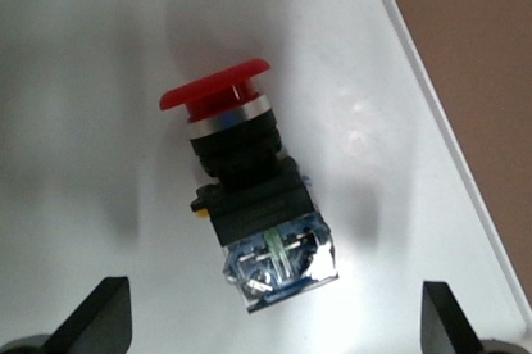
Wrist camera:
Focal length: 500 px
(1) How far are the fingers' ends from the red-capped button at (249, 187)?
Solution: approx. 37 millimetres
